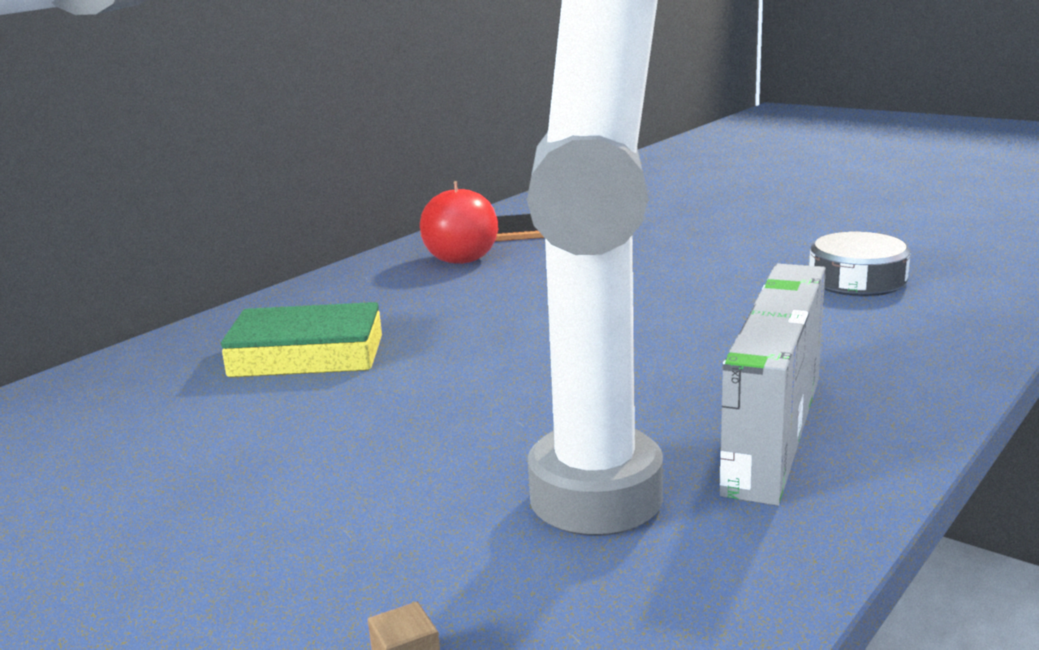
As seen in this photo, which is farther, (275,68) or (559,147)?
(275,68)

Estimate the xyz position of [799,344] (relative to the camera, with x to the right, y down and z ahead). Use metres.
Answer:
(0.167, 0.012, 0.610)

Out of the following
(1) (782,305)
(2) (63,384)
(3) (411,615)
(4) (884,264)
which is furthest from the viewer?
(4) (884,264)

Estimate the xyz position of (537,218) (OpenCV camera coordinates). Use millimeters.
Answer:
(9, -53, 508)

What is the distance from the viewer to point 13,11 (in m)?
0.63

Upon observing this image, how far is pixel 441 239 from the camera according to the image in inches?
39.30

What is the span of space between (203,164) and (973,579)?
4.665 ft

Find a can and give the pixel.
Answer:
(861, 263)

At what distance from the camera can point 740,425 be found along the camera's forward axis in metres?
0.58

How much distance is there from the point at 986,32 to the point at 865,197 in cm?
52.8

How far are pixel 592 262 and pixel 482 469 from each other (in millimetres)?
184

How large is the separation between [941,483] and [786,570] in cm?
13.5

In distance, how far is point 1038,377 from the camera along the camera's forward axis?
0.74 metres

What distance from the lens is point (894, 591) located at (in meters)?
0.54

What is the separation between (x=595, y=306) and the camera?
535 mm

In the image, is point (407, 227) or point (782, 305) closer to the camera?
point (782, 305)

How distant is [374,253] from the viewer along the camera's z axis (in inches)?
42.56

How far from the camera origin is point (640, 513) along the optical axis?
0.57m
